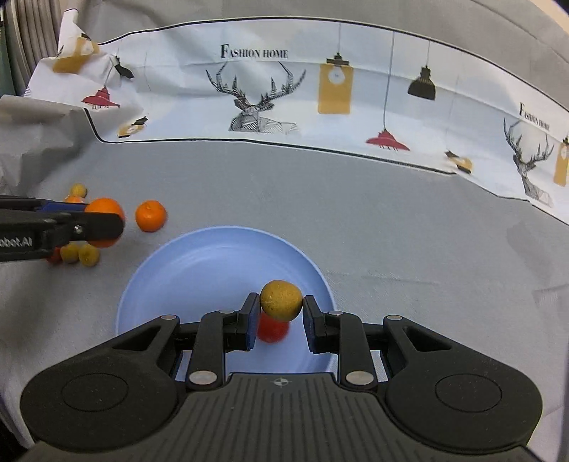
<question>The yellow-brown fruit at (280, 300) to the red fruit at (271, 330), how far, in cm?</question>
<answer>They're about 8.8 cm apart.</answer>
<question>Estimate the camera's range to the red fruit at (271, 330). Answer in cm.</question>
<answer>The red fruit at (271, 330) sits about 21.4 cm away.</answer>
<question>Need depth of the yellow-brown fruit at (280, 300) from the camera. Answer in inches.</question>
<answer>It's about 5.4 in away.</answer>
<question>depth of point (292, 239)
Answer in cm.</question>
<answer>Point (292, 239) sits about 29.9 cm away.</answer>
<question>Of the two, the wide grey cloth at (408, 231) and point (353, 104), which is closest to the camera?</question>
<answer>The wide grey cloth at (408, 231) is nearer the lens.</answer>
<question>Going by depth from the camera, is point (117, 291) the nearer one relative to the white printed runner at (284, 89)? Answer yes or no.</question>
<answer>yes</answer>
